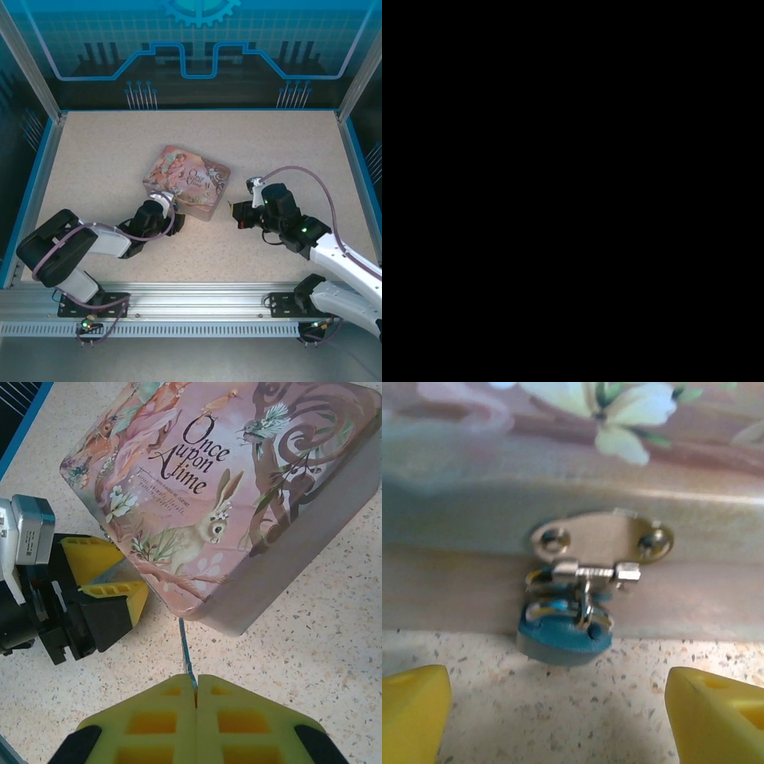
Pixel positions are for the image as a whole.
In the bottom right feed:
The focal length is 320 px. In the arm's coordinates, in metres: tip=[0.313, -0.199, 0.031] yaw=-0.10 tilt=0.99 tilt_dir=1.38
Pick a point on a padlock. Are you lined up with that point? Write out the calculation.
Padlock: pixel (564, 632)
Going straight down, the gripper lands at: (549, 693)
Gap right in the picture: about -0.001 m
Gap up in the picture: about 0.010 m
Picture right, in the arm's axes = (cos(yaw), sin(yaw)) = (cos(-0.10), sin(-0.10)) = (0.995, -0.100)
Picture up, in the arm's axes = (-sin(yaw), cos(yaw)) = (0.100, 0.995)
Move = gap right * picture right + gap up * picture up = -0.001 * (0.995, -0.100) + 0.010 * (0.100, 0.995) = (0.000, 0.010) m
New position = tip + move = (0.313, -0.199) + (0.000, 0.010) = (0.313, -0.189) m
Length of the move = sqrt(0.000^2 + 0.010^2) = 0.010 m
Lined up (within 0.02 m)? 0.010 < 0.02, so yes
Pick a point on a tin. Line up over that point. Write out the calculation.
Tin: pixel (413, 467)
Going straight down, the gripper lands at: (549, 693)
Gap right in the picture: about -0.028 m
Gap up in the picture: about 0.017 m
Picture right, in the arm's axes = (cos(yaw), sin(yaw)) = (cos(-0.10), sin(-0.10)) = (0.995, -0.100)
Picture up, in the arm's axes = (-sin(yaw), cos(yaw)) = (0.100, 0.995)
Move = gap right * picture right + gap up * picture up = -0.028 * (0.995, -0.100) + 0.017 * (0.100, 0.995) = (-0.026, 0.020) m
New position = tip + move = (0.313, -0.199) + (-0.026, 0.020) = (0.287, -0.179) m
Length of the move = sqrt((-0.026)^2 + 0.020^2) = 0.033 m
Lined up already (within 0.02 m)? 0.033 >= 0.02, so no
